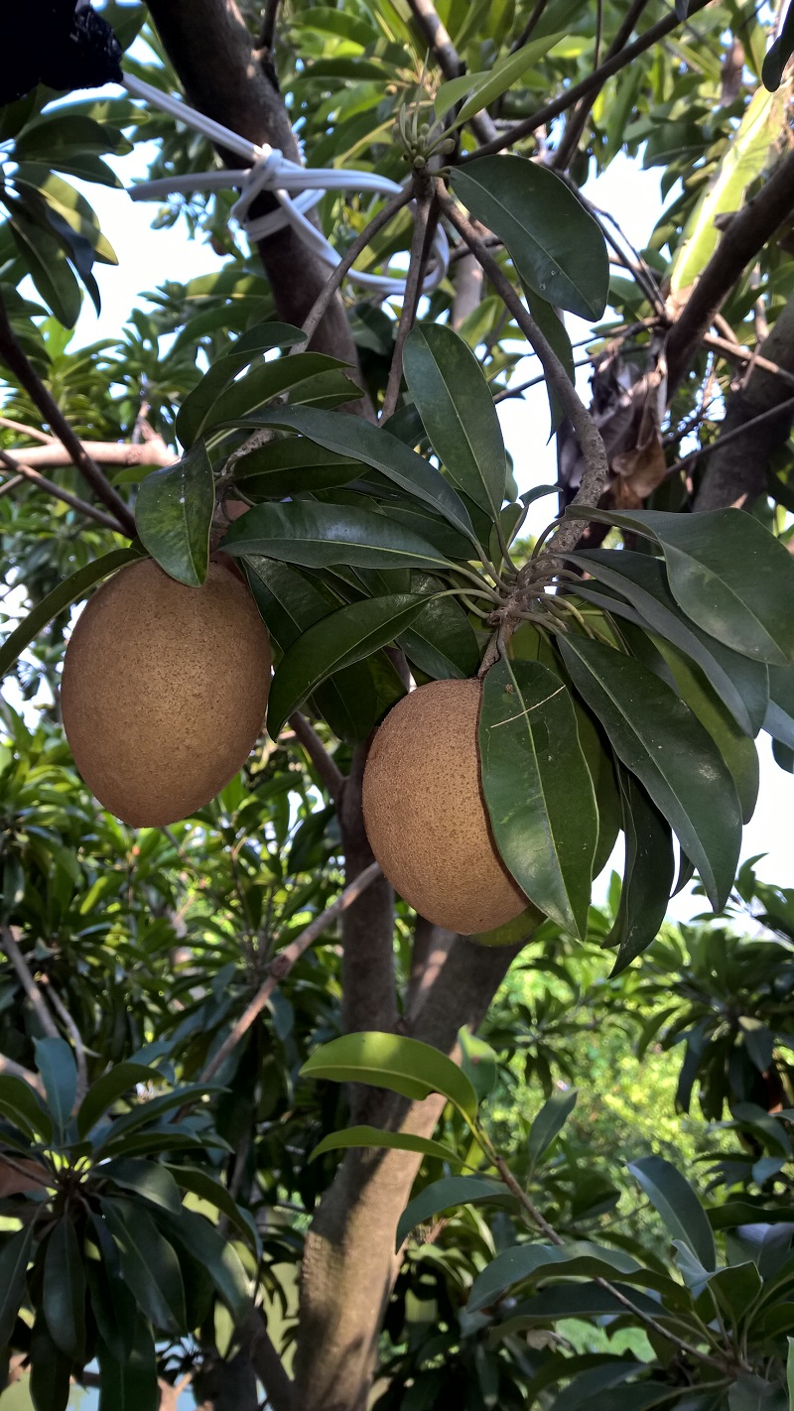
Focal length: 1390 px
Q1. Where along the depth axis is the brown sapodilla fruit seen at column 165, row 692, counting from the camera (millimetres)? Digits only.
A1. 440

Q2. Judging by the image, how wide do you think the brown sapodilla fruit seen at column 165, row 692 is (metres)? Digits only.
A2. 0.066

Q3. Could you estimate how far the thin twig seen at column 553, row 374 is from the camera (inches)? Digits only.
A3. 18.2

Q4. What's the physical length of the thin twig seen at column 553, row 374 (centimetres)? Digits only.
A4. 11.5

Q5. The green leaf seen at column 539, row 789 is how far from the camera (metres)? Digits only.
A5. 0.414

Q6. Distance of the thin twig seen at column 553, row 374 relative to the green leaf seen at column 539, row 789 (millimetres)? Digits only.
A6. 144

